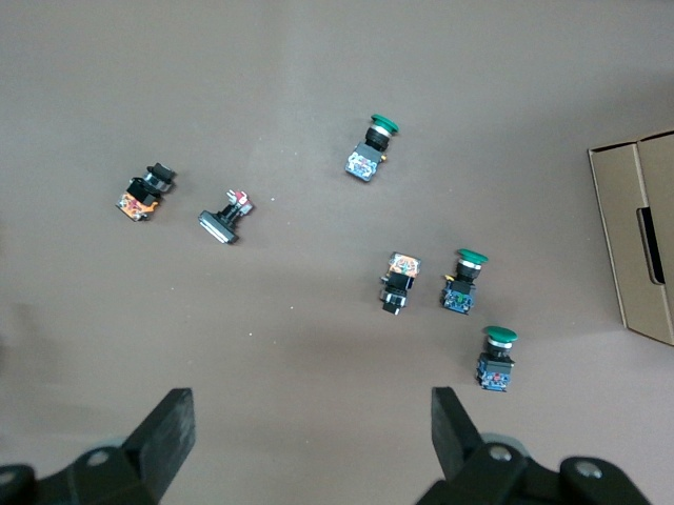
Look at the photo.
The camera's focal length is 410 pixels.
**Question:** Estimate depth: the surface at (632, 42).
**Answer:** Approximately 50.1 centimeters.

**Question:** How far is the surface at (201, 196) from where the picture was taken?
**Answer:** Approximately 53.5 centimeters.

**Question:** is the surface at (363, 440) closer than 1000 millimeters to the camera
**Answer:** Yes.

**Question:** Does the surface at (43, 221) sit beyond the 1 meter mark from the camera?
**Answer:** No.

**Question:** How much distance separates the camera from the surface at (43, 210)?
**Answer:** Approximately 54.3 centimeters.

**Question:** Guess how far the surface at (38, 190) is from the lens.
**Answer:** Approximately 54.1 centimeters.

